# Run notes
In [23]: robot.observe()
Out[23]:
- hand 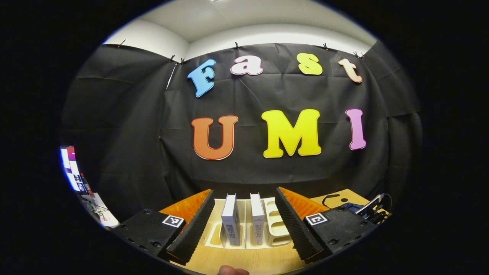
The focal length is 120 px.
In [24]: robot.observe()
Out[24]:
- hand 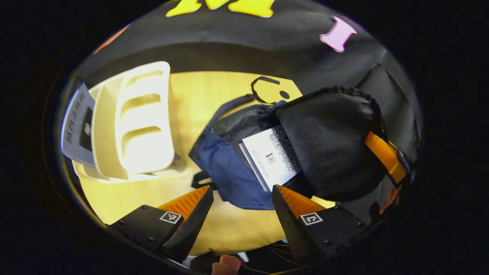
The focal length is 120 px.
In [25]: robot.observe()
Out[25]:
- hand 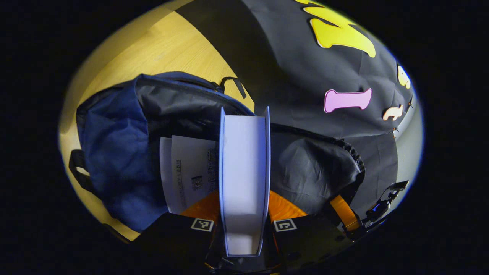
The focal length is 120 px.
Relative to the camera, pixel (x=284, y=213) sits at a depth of 8.3 cm.
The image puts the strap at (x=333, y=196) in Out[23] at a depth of 52.9 cm.
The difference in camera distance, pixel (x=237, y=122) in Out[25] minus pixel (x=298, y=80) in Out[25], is -27.4 cm.
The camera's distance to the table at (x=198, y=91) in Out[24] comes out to 36.7 cm.
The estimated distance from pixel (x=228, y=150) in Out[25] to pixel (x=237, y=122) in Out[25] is 2.8 cm.
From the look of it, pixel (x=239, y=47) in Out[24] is 32.4 cm from the camera.
